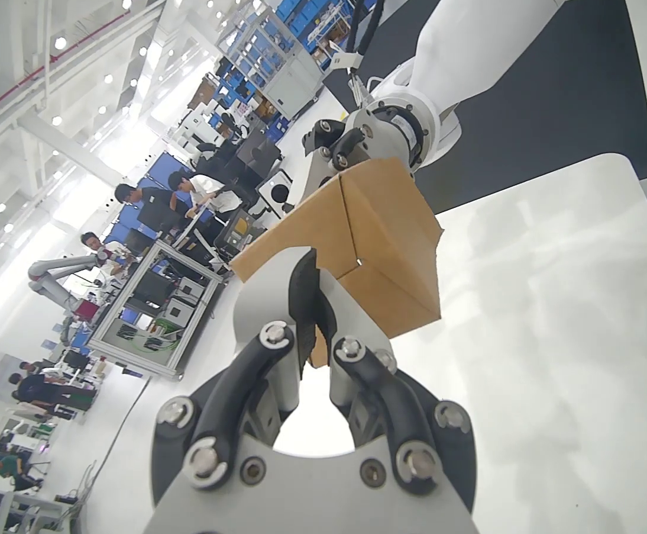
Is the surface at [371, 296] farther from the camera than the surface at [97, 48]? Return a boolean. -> false
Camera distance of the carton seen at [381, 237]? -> The camera depth at the carton seen at [381, 237] is 12.5 cm.
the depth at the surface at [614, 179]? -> The camera depth at the surface at [614, 179] is 34.2 cm.
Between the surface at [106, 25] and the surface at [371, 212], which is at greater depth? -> Of the surface at [106, 25] and the surface at [371, 212], the one farther from the camera is the surface at [106, 25].
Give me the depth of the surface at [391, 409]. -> The range from the camera to the surface at [391, 409] is 6.9 cm.
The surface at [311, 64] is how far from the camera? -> The surface at [311, 64] sits 496.1 cm from the camera.
